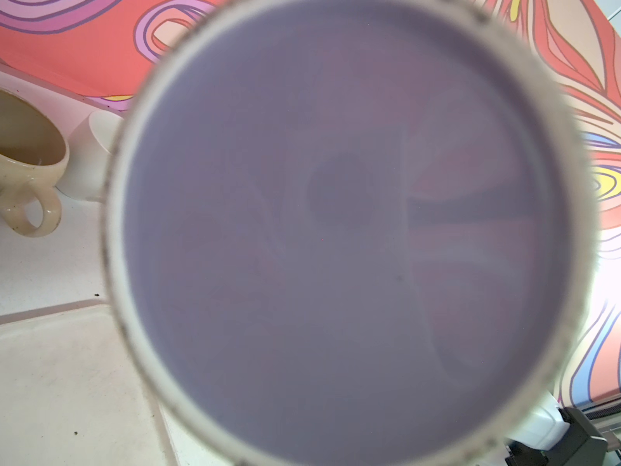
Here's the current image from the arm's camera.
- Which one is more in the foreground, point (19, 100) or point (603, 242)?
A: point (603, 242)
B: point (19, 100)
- B
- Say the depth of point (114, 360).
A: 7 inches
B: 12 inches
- B
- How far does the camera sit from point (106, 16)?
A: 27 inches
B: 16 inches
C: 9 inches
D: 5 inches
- B
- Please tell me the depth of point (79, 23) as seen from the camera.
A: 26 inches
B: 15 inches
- B
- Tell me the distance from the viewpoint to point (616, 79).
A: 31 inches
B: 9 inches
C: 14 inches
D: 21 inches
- D
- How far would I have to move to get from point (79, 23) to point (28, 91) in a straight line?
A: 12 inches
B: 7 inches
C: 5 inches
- C
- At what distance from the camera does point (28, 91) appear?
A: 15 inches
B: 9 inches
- A
